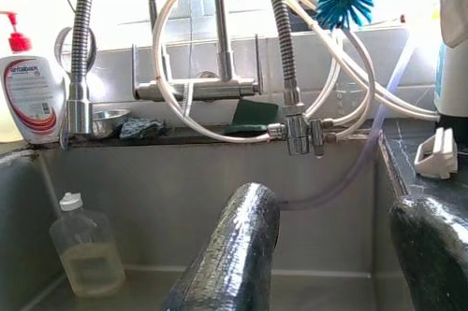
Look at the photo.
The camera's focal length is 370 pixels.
Moving sideways, through which edge could the bottle at [80, 233] leave the frame only after the longer trip: right or left? -> right
Suppose the image is mirrored across its vertical midline. Is the small steel bowl at [108, 121] then left or right of centre? -> right
With columns numbered from the right edge, is the column shift that would bring the small steel bowl at [108, 121] to the centre negative or positive? -> negative
